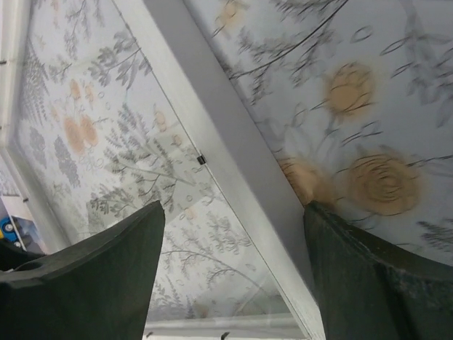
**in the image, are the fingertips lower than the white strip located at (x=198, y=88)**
yes

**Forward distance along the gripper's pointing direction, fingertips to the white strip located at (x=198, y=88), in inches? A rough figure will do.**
2 in

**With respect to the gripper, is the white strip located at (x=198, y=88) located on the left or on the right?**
left

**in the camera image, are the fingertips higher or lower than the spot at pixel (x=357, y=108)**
lower

